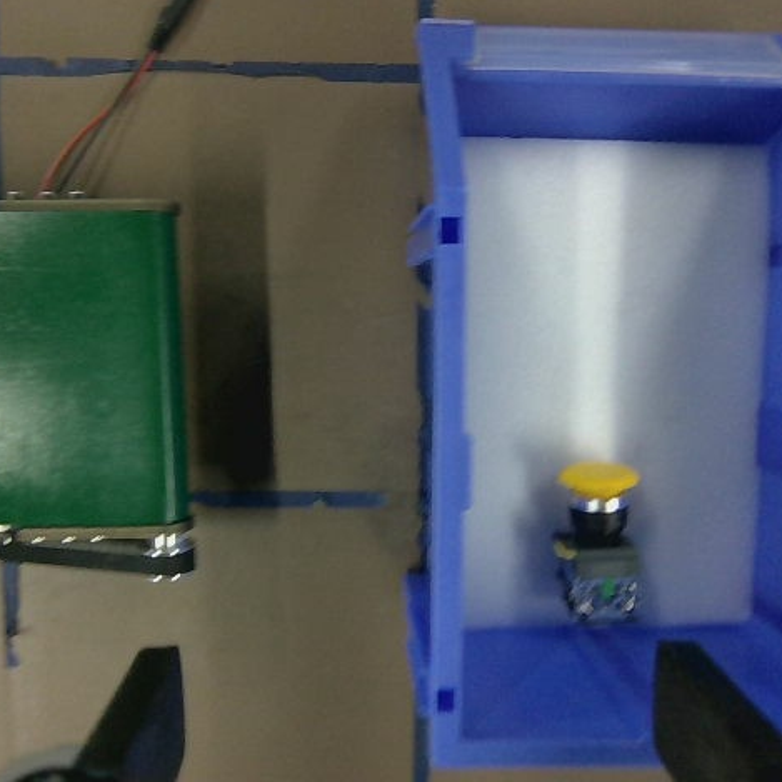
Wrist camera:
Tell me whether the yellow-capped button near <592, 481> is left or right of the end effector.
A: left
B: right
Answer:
B
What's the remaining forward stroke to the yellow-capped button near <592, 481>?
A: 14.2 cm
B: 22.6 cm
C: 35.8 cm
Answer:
B
